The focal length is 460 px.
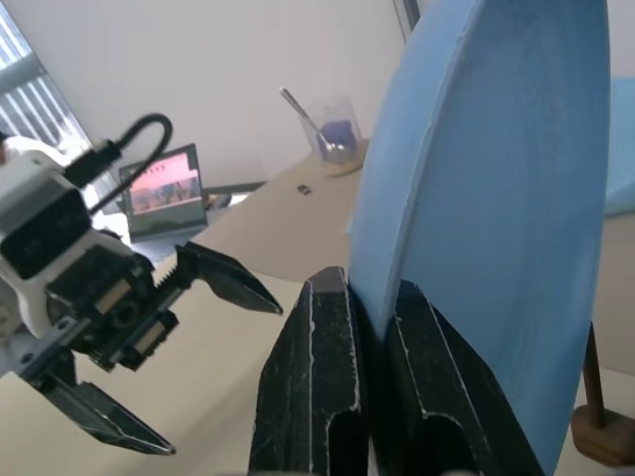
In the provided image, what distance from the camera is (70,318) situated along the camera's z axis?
9.09 inches

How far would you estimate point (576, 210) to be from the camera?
0.192 m

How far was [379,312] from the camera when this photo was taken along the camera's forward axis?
0.235 ft

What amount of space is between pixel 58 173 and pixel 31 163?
0.013 m

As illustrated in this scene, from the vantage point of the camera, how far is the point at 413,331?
6.9 cm

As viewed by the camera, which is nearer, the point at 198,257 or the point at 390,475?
the point at 390,475

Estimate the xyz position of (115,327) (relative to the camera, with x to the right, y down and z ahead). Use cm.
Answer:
(-10.7, 4.8, 24.4)

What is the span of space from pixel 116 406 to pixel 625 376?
0.967 ft

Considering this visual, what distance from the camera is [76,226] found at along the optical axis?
0.234 meters

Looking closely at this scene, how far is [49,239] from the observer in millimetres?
224

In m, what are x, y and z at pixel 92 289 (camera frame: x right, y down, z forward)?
(-0.115, 0.026, 0.235)

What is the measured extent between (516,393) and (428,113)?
0.449ft

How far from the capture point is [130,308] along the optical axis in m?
0.249

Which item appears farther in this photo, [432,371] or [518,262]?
[518,262]

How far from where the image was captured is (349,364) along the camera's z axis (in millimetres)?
63

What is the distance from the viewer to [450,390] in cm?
6.2

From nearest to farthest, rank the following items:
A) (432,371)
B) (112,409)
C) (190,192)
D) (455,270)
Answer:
(432,371)
(455,270)
(112,409)
(190,192)

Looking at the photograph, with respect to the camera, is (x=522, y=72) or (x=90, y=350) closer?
(x=522, y=72)

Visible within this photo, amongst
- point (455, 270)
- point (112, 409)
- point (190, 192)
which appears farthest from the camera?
point (190, 192)

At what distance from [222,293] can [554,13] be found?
0.705ft

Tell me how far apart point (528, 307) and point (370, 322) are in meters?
0.130

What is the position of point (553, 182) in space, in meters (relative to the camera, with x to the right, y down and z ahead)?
(0.095, -0.022, 0.184)

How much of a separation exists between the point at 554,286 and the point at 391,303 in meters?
0.144
